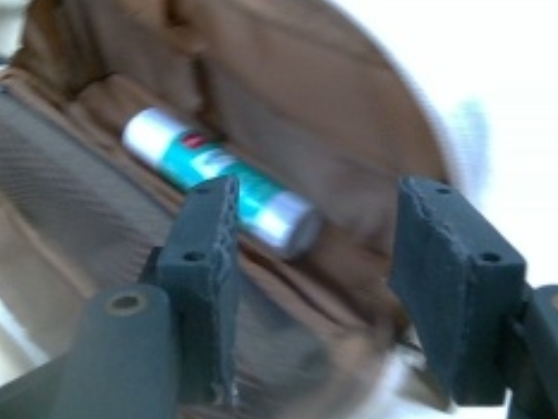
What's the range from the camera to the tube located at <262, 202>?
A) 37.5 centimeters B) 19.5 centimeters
B
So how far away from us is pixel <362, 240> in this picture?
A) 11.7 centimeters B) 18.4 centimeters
B
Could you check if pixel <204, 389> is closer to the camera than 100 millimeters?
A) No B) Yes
B
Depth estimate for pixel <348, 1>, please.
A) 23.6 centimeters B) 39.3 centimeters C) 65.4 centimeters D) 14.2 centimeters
D
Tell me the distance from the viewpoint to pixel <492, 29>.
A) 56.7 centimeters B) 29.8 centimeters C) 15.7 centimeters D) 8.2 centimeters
B
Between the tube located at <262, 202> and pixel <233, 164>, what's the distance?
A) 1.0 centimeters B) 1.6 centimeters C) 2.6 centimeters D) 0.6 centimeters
C
